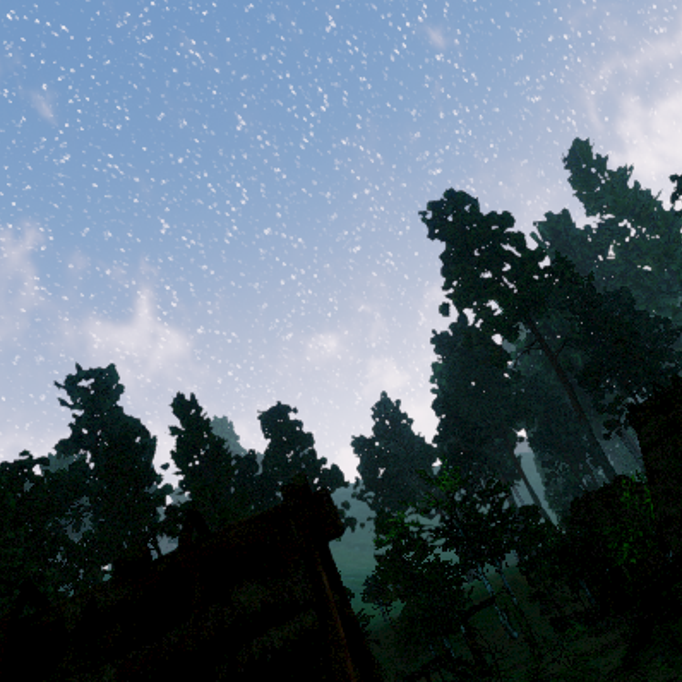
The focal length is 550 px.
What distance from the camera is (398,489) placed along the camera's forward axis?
3030 inches

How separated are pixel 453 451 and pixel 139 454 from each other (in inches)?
1554

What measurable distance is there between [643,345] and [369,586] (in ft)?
150

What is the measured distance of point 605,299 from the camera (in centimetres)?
7556

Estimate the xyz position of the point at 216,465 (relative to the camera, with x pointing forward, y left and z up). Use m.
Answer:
(68.07, 14.49, -14.85)

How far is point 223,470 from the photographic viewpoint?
66.6 metres

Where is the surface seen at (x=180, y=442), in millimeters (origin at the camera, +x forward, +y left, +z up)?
(67412, 18493, -11990)

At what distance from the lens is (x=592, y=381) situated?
223ft

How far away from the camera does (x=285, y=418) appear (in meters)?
78.8

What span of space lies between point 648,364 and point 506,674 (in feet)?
170

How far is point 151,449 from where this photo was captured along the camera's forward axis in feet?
220

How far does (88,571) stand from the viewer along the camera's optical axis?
182 feet

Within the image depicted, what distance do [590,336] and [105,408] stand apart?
64.4 meters

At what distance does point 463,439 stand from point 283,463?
24777 mm

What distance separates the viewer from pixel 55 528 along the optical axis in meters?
69.5

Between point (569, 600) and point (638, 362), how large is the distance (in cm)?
3308

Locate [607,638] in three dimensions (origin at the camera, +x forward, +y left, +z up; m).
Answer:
(25.83, -13.02, -14.46)

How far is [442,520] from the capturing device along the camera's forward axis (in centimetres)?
4558
